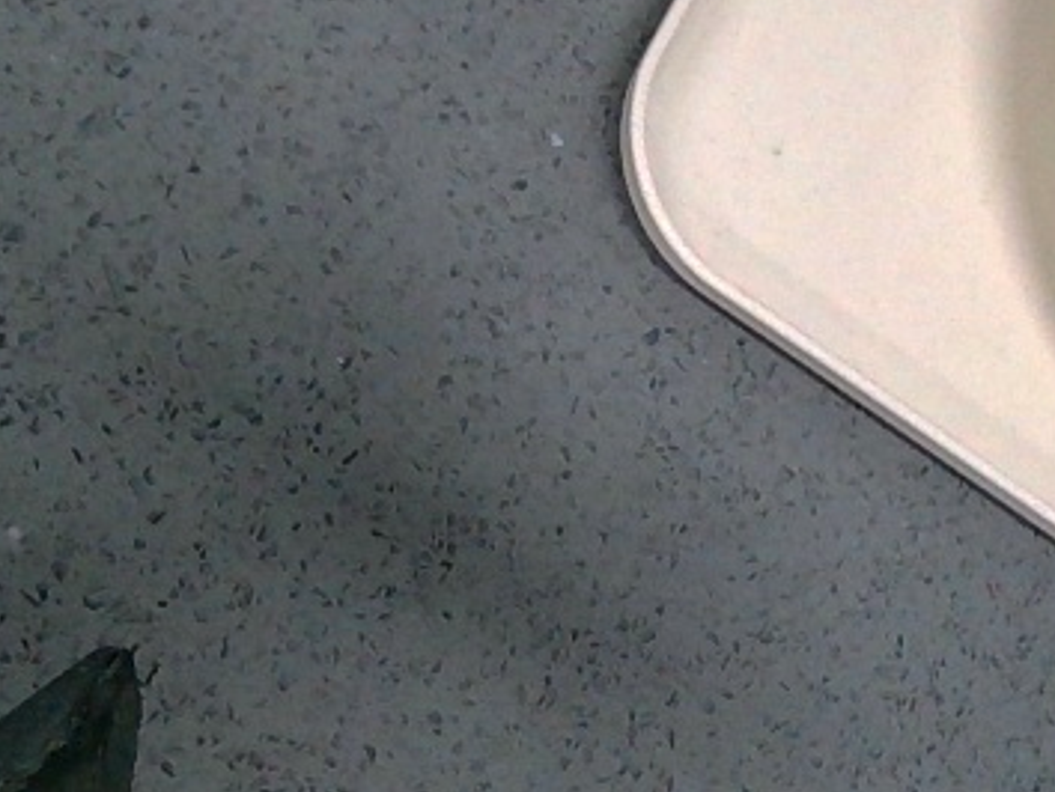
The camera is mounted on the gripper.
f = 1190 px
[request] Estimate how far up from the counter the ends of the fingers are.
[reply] 11.3 centimetres.
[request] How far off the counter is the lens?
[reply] 20.6 centimetres.
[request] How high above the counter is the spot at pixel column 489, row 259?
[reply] 0.0 centimetres.
